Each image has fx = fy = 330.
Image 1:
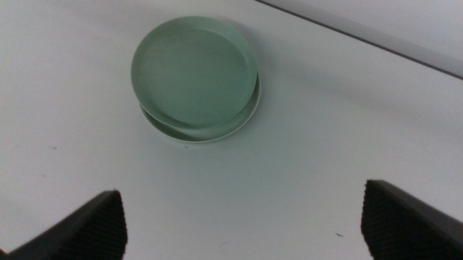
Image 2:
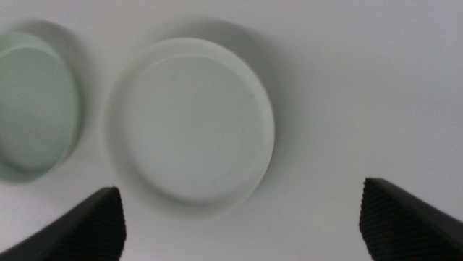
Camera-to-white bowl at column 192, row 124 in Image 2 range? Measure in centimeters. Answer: 33.8
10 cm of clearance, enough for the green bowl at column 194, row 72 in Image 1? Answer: no
